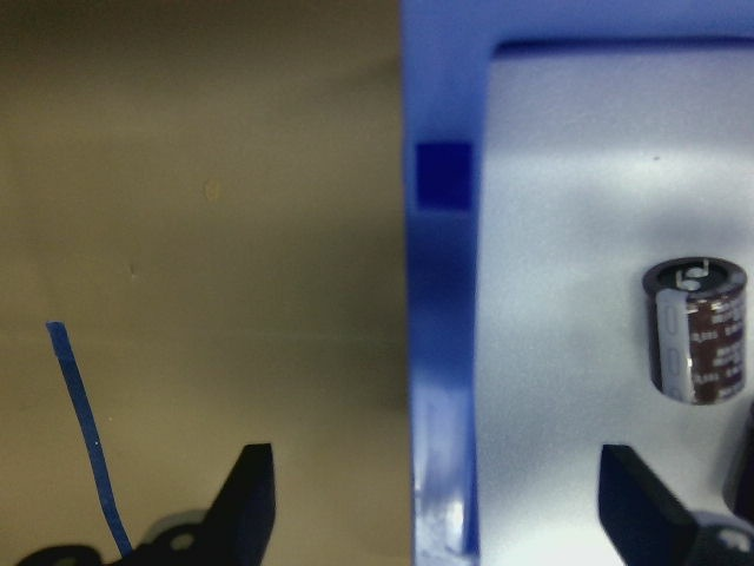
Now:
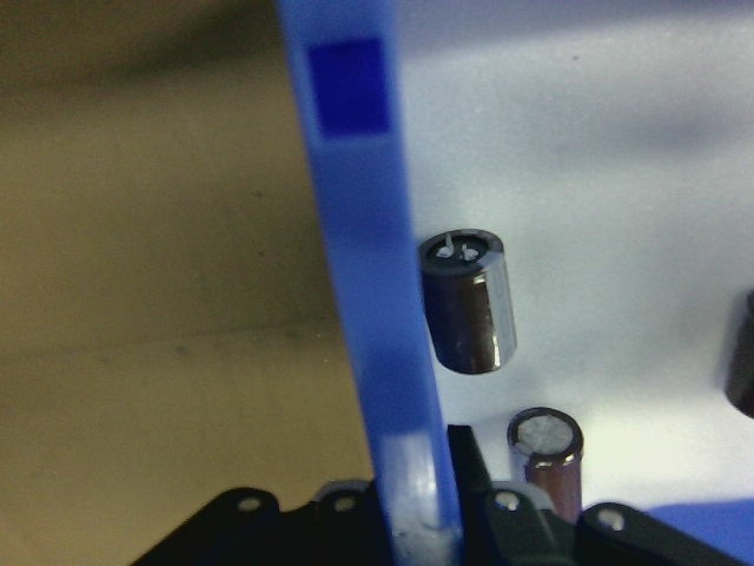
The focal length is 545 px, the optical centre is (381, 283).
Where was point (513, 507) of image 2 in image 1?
on the gripper
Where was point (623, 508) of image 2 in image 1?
on the gripper
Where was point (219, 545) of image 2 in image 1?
on the gripper
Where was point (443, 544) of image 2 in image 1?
out of view
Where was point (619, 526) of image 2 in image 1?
on the gripper
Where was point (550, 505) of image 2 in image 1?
on the gripper
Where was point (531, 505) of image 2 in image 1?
on the gripper
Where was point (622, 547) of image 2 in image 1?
on the gripper
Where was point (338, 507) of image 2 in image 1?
on the gripper
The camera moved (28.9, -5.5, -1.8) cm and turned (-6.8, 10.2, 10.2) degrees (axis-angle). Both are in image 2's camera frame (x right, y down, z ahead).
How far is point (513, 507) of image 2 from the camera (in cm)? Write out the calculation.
Same point in image 1: it moves with the camera, so can't triangulate
Depth ≈ 10.9 cm
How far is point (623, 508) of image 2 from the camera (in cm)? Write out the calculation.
Same point in image 1: it moves with the camera, so can't triangulate
Depth ≈ 10.8 cm
